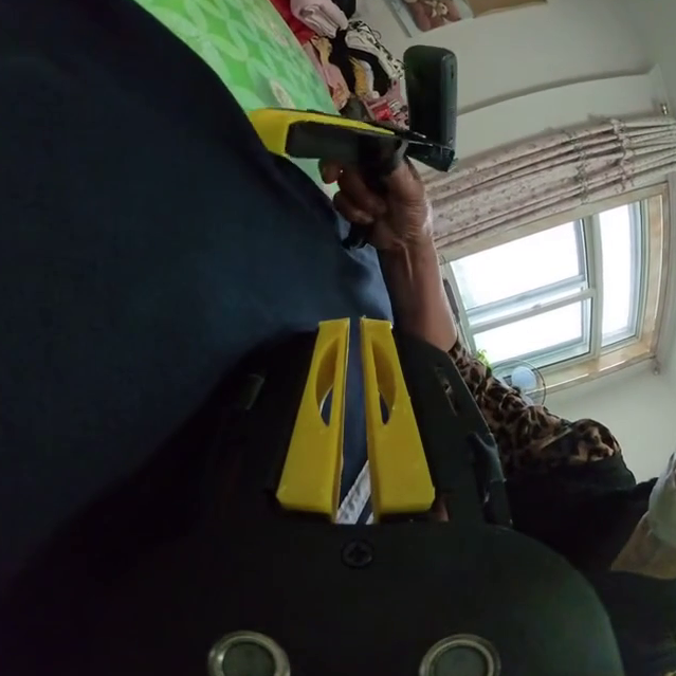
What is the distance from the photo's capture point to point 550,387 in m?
3.628

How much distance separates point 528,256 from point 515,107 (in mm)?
1787

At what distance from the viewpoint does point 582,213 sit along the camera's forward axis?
2072mm

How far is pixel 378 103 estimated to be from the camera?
1864 mm

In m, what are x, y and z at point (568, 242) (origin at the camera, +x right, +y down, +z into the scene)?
(2.745, -1.107, 2.776)

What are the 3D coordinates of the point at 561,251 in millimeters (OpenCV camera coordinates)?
(2699, -1024, 2883)

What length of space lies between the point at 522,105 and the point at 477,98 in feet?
1.279

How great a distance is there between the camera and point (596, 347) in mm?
3347

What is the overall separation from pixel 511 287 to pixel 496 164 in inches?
73.96

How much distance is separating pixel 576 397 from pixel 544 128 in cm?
363.7

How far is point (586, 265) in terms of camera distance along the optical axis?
279.8cm

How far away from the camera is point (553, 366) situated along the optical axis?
12.357 feet

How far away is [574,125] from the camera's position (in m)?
1.616

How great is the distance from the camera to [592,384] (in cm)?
345.1

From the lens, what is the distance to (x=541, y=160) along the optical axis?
179.4 centimetres

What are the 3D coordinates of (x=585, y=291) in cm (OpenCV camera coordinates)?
(313.8, -55.9, 294.6)
